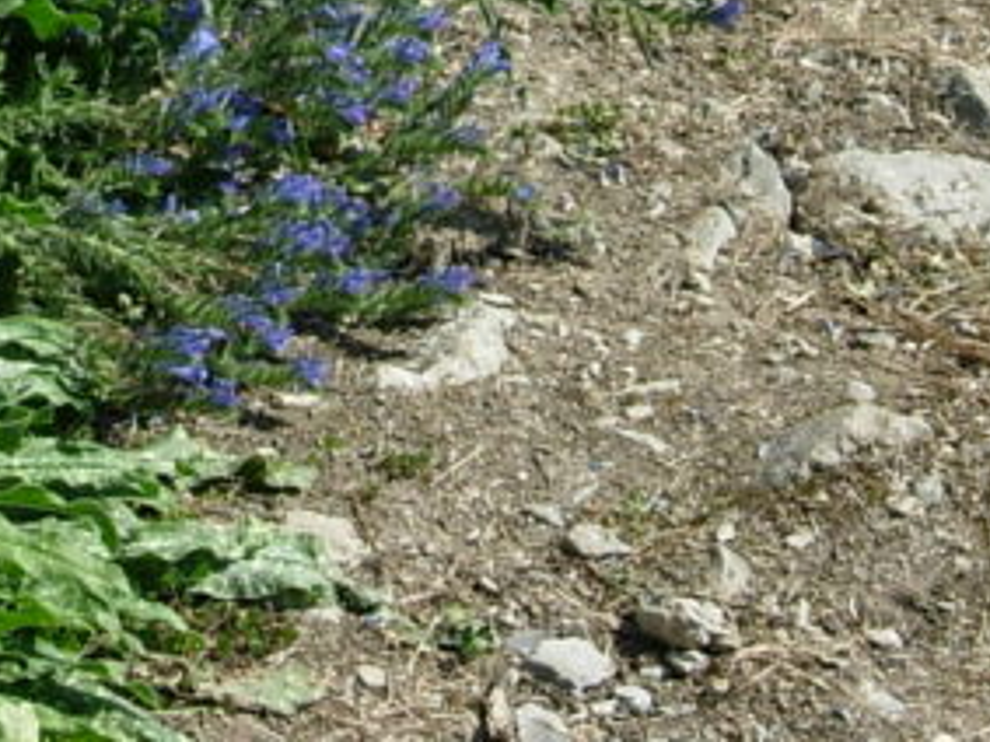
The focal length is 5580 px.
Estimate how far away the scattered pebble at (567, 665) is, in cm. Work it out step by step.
Opposite edges: (522, 646), (613, 681)
Actual size ≈ 4.5 cm
Size in pixels = √((613 - 522)² + (681 - 646)²) = 97 px
Distance from the camera = focal length · actual size / size in pixels = 5580 · 4.5 / 97 = 258.9 cm
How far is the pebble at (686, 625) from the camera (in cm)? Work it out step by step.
Opposite edges: (624, 625), (732, 625)
Actual size ≈ 5.0 cm
Size in pixels = 732 - 624 = 108 px
Distance from the camera = focal length · actual size / size in pixels = 5580 · 5.0 / 108 = 258.3 cm
